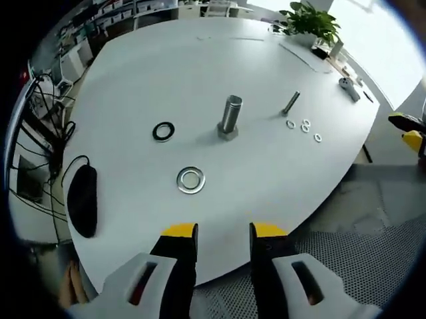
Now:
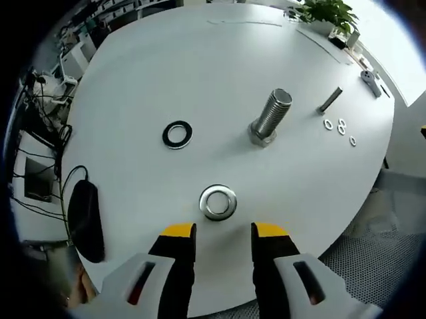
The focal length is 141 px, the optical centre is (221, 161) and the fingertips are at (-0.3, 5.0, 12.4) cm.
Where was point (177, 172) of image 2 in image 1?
[162, 159]
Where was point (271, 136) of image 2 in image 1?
[233, 132]
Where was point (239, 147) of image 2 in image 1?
[209, 140]
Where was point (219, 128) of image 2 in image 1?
[195, 126]
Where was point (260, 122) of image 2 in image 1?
[224, 121]
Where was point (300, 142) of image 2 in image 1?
[261, 138]
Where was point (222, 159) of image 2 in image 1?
[196, 149]
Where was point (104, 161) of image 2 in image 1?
[104, 152]
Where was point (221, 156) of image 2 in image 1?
[195, 147]
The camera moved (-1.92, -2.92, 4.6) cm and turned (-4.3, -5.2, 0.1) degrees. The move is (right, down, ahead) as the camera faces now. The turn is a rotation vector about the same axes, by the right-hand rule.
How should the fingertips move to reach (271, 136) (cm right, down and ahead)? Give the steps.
In image 1: (233, 132)
Lens distortion: too large to triangulate
Estimated depth ≈ 14.8 cm
Right of the camera ≈ 5.5 cm
Down from the camera ≈ -2.7 cm
Offset = (right, down, depth) - fingertips = (5.5, -2.7, 14.8) - (-0.3, 5.0, 12.4) = (5.8, -7.7, 2.4) cm
Between the fingers? no
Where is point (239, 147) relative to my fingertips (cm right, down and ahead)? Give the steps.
In image 1: (209, 140)
Lens distortion: small
Corrected for the turn = (209, 140) rotated by (4.3, 5.2, -0.1) degrees = (222, 129)
Disparity in y = 129 - 147 = -18 px
Pixels from centre = 129 - 161 = -32 px
Depth = (focal length · move down - pixels from centre · move ahead) / disparity = (141 · (-2.92) - (-32) · 4.6) / (-18) = (-411.72 - (-147.2)) / (-18) = -264.52 / (-18) = 14.7 cm
Right of the camera = (x - centre x) · depth / focal length = (239 - 221) · 14.7 / 141 = 1.9 cm
Down from the camera = (y - centre y) · depth / focal length = (147 - 161) · 14.7 / 141 = -1.5 cm
Offset = (right, down, depth) - fingertips = (1.9, -1.5, 14.7) - (-0.3, 5.0, 12.4) = (2.2, -6.5, 2.3) cm
Between the fingers? no
